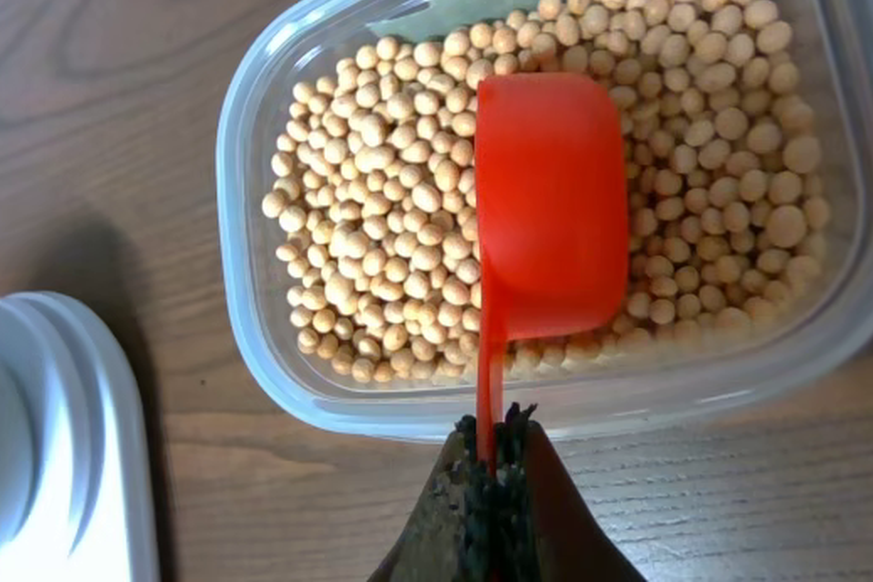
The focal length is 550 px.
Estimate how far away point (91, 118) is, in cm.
29.7
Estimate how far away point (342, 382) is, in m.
0.146
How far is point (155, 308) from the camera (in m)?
0.267
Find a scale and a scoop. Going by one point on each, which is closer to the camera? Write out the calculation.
Scale: pixel (73, 532), depth ≈ 23.7 cm
Scoop: pixel (550, 192), depth ≈ 10.6 cm
Comparison: 10.6 < 23.7
Answer: scoop
